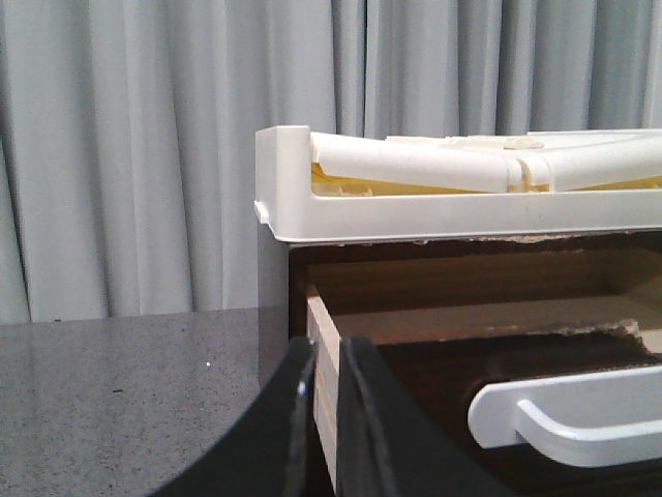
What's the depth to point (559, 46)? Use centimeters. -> ~95.3 cm
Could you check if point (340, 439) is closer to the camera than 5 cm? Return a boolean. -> false
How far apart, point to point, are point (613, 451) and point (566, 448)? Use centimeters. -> ~1.8 cm
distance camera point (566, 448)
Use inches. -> ~7.7 in
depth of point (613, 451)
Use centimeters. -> ~19.5 cm
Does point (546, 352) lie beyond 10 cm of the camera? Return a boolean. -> true
